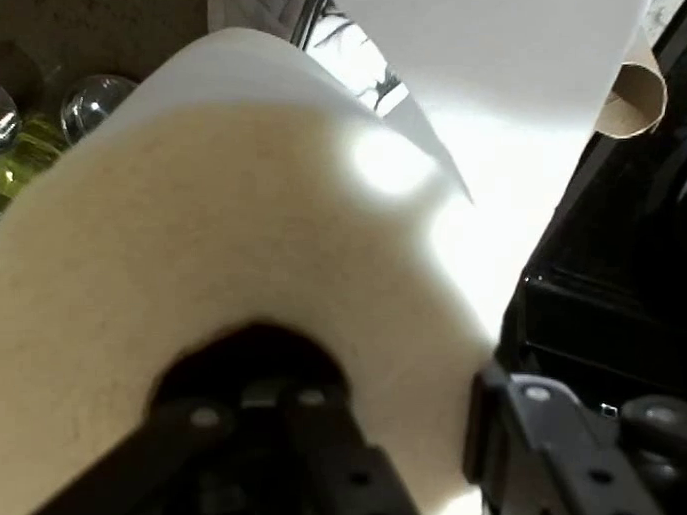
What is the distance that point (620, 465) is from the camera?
0.11 metres

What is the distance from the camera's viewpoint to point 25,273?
123mm

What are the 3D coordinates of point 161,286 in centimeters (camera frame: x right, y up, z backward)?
(-3.3, -0.5, -12.8)

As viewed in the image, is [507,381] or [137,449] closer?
[137,449]

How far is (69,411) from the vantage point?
132mm

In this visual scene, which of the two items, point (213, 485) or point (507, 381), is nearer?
point (213, 485)

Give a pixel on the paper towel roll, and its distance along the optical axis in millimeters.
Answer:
[199, 211], 125 millimeters

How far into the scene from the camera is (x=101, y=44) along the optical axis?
2.456 ft

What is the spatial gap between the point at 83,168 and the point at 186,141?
0.059 feet

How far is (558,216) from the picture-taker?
795 millimetres

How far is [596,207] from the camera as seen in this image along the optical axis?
2.541ft

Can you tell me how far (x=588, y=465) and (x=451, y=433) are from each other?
0.05m

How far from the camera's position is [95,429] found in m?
0.14

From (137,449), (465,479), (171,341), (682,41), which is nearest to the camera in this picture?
(137,449)

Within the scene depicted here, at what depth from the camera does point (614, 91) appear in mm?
485

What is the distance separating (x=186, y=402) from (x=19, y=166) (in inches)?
29.05

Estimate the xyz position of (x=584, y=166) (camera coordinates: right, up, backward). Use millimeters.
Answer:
(236, 90, -774)
